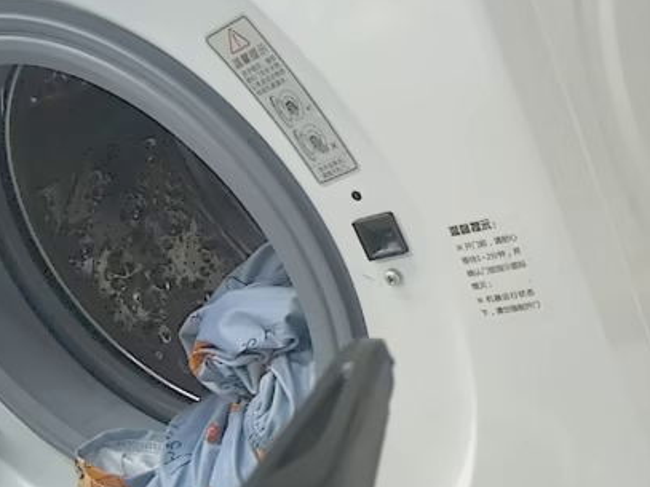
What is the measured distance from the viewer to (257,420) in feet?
1.560

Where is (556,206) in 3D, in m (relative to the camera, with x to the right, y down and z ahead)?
(0.094, -0.015, 0.318)

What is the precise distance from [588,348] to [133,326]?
1.377 ft

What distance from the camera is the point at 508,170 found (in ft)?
1.048

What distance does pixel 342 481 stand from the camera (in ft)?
0.288

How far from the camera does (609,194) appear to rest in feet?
1.198

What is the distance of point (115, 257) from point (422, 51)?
0.415 m

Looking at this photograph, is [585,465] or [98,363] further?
[98,363]

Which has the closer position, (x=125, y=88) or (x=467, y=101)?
(x=467, y=101)

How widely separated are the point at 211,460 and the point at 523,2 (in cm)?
36.4

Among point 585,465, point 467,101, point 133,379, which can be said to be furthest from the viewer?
point 133,379

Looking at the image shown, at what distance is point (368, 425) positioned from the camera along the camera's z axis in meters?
0.096

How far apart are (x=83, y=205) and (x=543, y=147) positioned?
445mm

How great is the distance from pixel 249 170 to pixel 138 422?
1.001ft

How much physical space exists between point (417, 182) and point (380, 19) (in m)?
0.070

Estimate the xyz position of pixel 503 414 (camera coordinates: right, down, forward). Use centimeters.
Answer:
(8.6, 8.5, 38.1)

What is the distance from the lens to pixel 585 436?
36.2cm

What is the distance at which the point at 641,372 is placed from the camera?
0.360 metres

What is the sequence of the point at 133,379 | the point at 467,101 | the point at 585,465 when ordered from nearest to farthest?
the point at 467,101, the point at 585,465, the point at 133,379

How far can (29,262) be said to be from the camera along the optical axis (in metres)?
0.654

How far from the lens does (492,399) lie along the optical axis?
38.1cm

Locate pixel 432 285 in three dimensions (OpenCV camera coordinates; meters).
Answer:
(0.051, 0.020, 0.388)

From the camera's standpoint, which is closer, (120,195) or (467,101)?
(467,101)
